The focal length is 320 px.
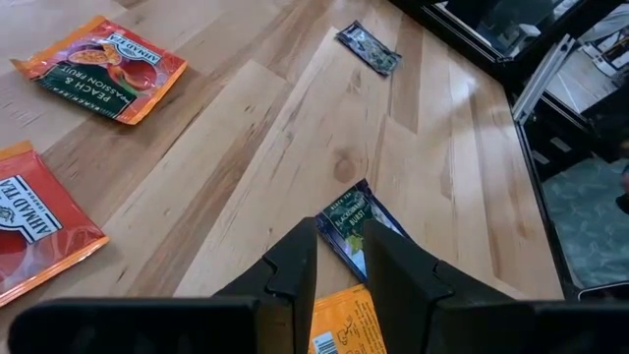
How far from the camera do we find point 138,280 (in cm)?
14.5

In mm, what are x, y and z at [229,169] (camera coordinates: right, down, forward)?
(-55, -7, 201)

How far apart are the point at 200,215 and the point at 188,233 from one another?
1.2 cm

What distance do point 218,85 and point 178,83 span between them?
0.03m

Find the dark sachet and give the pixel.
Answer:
[359, 221]

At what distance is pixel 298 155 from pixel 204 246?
0.319 feet

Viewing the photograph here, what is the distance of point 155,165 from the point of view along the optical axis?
0.585 ft

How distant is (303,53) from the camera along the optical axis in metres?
0.31

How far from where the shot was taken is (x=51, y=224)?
0.444ft

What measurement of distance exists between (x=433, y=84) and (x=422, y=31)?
147 mm

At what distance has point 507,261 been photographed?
291mm

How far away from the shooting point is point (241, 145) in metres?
0.22

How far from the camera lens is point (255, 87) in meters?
0.25

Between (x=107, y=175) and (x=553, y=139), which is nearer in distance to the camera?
(x=107, y=175)

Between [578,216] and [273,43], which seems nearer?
[273,43]

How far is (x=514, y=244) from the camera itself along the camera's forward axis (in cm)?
31.2

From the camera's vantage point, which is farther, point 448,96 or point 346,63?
point 448,96

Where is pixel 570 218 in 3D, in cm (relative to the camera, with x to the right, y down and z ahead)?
(172.0, 26.2, 213.5)
